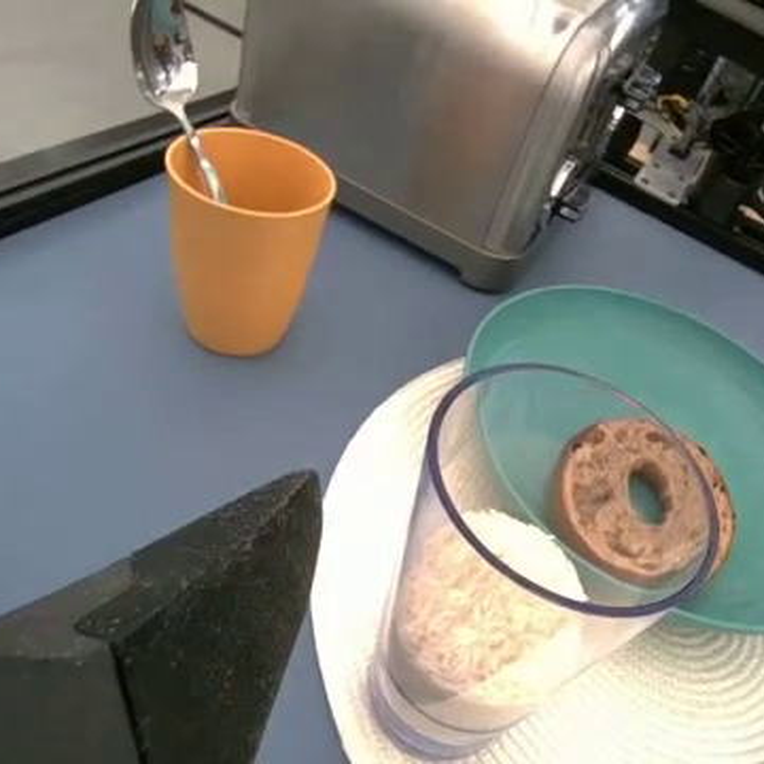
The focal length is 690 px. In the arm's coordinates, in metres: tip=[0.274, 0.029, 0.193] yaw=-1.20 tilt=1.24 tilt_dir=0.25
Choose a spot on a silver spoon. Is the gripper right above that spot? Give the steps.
Silver spoon: pixel (170, 77)
Going straight down, the gripper lands: below the image
Offset right in the image ~ -0.144 m
Offset up in the image ~ 0.263 m
Image right, in the arm's axes = (cos(yaw), sin(yaw)) = (cos(-1.20), sin(-1.20)) = (0.362, -0.932)
Image up, in the arm's axes = (-sin(yaw), cos(yaw)) = (0.932, 0.362)
Move = offset right * image right + offset up * image up = -0.144 * (0.362, -0.932) + 0.263 * (0.932, 0.362) = (0.193, 0.229) m
Goal = tip + move = (0.274, 0.029) + (0.193, 0.229) = (0.467, 0.258) m
Distance to move = sqrt(0.193**2 + 0.229**2) = 0.299 m
Lined up (within 0.02 m)? 0.299 >= 0.02, so no
